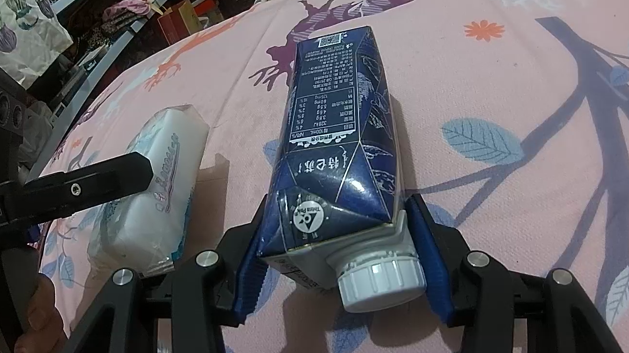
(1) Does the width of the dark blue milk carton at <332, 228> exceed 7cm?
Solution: no
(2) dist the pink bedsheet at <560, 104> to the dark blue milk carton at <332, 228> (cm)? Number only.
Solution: 14.4
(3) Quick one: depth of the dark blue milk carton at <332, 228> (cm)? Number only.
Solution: 8.2
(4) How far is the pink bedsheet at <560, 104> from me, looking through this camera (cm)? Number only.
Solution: 13.5
